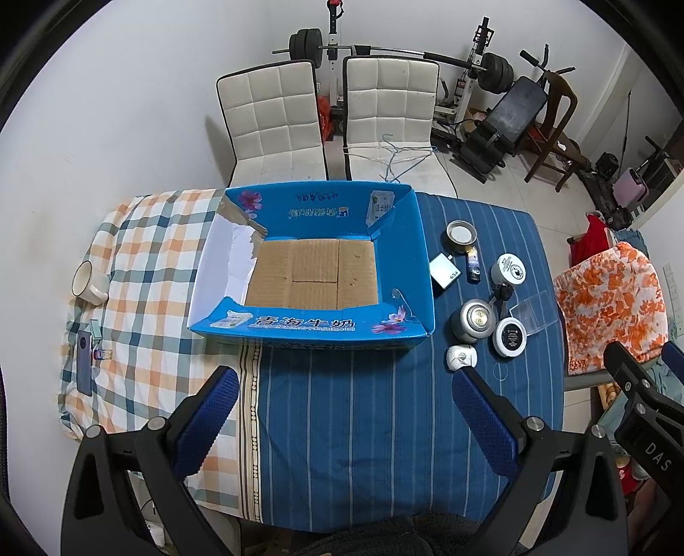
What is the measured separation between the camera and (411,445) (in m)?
0.351

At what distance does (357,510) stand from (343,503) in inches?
1.07

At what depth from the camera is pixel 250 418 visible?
14.48 inches

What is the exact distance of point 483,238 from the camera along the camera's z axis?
488mm

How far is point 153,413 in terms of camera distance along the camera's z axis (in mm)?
356

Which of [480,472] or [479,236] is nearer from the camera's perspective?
[480,472]

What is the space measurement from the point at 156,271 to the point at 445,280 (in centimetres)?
58.5

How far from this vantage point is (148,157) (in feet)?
2.035

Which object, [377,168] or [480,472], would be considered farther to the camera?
[377,168]

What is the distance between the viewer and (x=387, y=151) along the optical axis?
3.274 feet

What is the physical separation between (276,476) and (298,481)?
3.5 cm

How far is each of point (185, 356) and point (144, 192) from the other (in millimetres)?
651

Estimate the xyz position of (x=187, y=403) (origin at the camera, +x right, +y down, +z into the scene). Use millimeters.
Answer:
(-61, 44, 82)

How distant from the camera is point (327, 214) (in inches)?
17.57

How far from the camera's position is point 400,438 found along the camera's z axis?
1.169 ft

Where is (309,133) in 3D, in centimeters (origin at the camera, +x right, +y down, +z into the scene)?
(-14.8, -66.2, 95.7)

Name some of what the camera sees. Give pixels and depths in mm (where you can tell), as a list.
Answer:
- open blue cardboard box (384,265): 440 mm
- small bottle (103,353)
- white mug (87,282)

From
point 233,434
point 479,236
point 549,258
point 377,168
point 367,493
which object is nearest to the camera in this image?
point 367,493
